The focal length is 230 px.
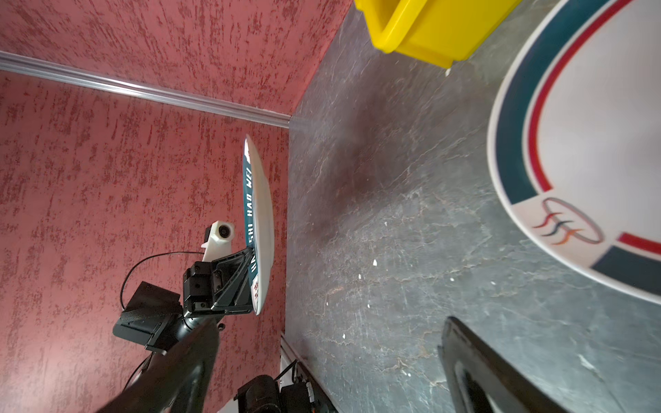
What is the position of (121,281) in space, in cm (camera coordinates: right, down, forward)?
(-57.4, 21.2, 64.8)

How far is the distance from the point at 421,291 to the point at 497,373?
21.2cm

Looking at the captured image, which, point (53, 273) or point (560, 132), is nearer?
point (560, 132)

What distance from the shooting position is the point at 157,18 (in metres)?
0.522

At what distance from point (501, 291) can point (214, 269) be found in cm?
34.3

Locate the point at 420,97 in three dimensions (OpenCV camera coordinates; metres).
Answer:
(0.113, -0.116, 0.278)

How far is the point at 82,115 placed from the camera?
2.221ft

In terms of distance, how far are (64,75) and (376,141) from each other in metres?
0.913

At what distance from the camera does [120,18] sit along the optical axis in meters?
0.520

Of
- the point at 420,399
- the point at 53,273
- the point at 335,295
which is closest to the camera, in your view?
the point at 420,399

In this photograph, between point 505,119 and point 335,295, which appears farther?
point 335,295

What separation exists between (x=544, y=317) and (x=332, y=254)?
0.339 meters

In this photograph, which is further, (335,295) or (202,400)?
(335,295)

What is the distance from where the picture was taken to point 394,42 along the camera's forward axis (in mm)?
188

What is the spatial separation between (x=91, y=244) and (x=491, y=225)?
35.68 inches

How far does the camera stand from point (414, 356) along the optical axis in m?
0.263

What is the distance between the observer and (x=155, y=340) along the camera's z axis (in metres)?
0.341

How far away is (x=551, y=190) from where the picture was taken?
6.18 inches

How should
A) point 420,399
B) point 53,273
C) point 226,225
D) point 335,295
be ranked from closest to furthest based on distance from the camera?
point 420,399, point 226,225, point 335,295, point 53,273

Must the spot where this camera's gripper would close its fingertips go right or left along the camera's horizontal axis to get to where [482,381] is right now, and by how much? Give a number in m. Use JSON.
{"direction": "right", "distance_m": 0.047}

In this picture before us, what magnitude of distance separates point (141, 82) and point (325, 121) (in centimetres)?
62.9

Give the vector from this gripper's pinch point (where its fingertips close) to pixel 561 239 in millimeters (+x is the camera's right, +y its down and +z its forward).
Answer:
(149, -28, 51)

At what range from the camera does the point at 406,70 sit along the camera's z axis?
1.001ft

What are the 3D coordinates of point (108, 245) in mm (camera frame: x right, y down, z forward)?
(-613, 119, 649)

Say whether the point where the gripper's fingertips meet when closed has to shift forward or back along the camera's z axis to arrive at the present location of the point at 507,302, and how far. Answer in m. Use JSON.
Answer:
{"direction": "forward", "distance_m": 0.088}

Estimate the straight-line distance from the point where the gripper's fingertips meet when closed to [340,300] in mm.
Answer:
356

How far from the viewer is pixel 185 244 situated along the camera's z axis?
725 millimetres
